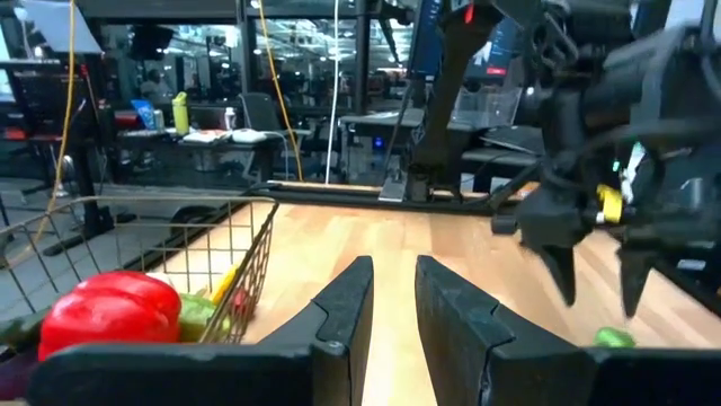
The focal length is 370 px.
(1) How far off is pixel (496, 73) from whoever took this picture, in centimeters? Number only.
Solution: 127.8
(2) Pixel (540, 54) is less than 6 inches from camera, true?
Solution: no
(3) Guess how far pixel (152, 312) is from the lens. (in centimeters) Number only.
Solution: 27.2
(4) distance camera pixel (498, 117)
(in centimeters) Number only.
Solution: 108.0
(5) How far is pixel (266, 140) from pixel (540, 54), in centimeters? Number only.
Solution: 187.0
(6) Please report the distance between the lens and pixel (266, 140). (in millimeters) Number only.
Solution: 2057
